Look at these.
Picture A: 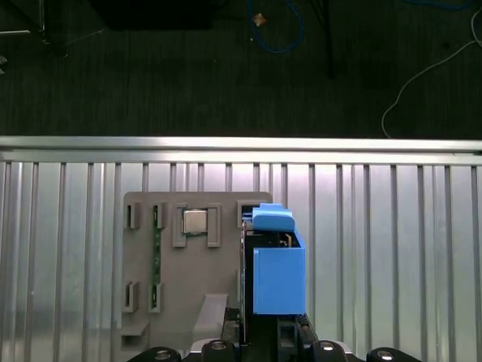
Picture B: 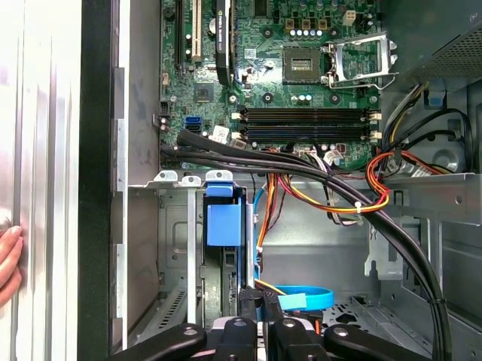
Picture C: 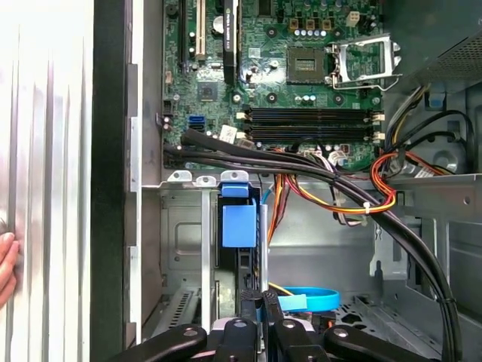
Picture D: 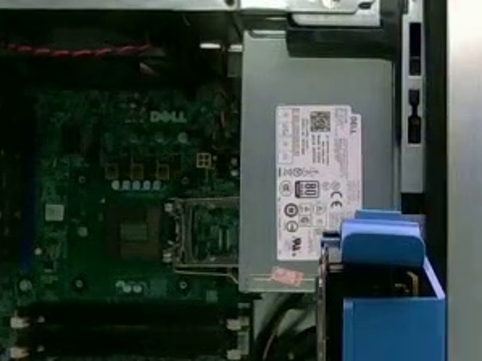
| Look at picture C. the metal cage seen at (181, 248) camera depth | 0.337 m |
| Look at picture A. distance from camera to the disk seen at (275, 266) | 0.117 m |
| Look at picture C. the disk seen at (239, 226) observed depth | 0.186 m |
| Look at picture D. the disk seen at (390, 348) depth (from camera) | 0.119 m |
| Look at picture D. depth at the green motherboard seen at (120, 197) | 0.474 m |
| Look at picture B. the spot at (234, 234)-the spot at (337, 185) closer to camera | The spot at (234, 234) |
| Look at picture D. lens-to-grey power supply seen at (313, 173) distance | 0.318 m |
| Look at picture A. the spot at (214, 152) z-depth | 0.462 m |
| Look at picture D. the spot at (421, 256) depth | 0.124 m |
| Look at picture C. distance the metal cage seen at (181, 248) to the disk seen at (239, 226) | 0.171 m |
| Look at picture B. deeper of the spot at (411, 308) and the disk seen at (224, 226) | The spot at (411, 308) |
